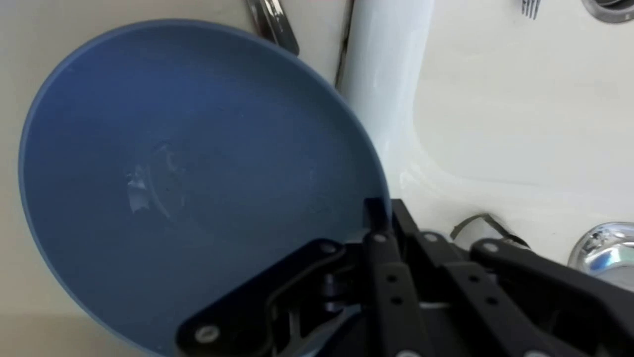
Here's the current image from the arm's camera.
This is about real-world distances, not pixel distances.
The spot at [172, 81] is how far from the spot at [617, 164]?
51.7 centimetres
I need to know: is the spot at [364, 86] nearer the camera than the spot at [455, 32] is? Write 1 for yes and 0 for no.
1
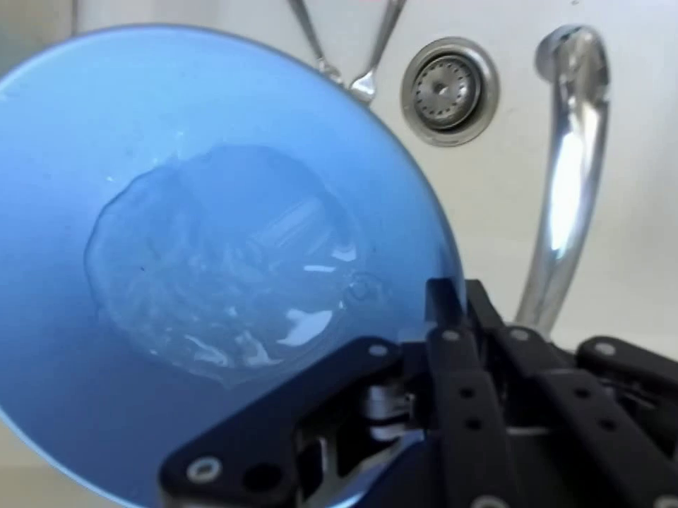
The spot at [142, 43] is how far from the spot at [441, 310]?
11.5 centimetres
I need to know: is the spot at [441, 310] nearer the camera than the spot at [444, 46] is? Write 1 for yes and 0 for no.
1
